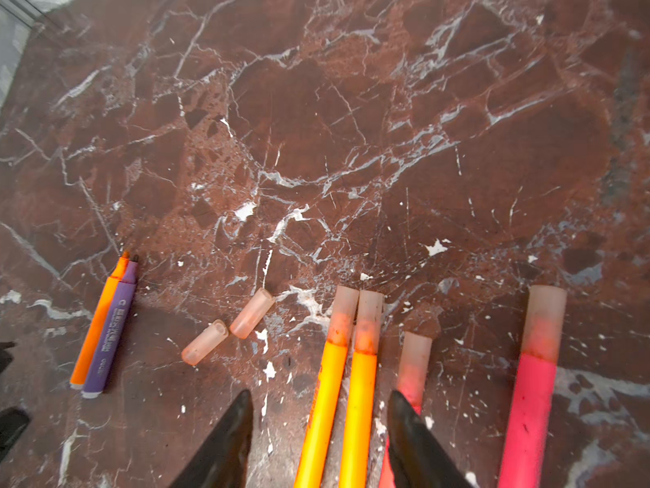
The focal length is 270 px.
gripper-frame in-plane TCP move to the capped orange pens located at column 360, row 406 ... Right by 0.028 meters and down by 0.066 meters.
